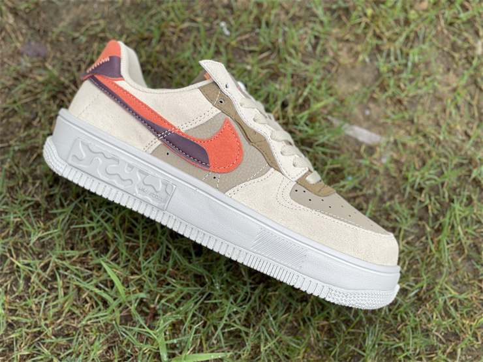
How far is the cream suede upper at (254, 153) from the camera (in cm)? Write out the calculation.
Edge pixels: (82, 75), (396, 242)
Actual size ~ 26.3 cm
Size in the image = sqrt((396 - 82)**2 + (242 - 75)**2) = 356 px
Focal length ~ 890 px
Depth = focal length * actual size / size in the image = 890 * 26.3 / 356 = 65.8 cm
